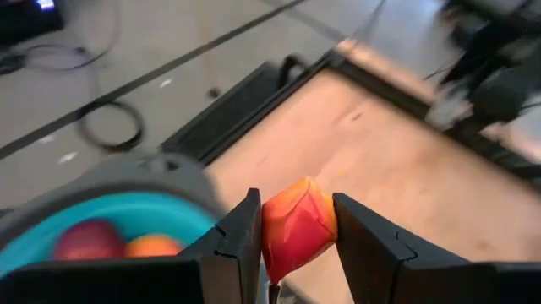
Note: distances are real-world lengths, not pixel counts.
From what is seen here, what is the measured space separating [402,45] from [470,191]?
8.128ft

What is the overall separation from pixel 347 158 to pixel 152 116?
1.360 meters

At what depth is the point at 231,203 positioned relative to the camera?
1.460 ft

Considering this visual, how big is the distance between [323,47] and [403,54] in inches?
30.52

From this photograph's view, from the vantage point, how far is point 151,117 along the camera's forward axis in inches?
61.97

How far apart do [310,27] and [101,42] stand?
5.646 ft

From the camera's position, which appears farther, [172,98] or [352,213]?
[172,98]

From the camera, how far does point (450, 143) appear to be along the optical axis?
2.041 ft

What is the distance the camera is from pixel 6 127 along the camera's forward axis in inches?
54.22

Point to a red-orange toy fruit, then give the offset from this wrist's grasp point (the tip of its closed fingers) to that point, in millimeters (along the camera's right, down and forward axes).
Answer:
[297, 230], offset (-2, 6, -19)

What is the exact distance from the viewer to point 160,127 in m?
1.544

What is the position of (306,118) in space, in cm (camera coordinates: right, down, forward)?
(7.2, -7.8, 59.0)

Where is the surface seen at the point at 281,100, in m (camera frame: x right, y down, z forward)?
(0.018, -0.119, 0.598)

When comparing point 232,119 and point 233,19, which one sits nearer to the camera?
point 232,119

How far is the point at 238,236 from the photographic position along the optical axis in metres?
0.069

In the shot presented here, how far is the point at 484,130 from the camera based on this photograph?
644mm

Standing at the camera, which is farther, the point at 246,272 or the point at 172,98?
the point at 172,98

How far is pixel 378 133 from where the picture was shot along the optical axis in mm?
601
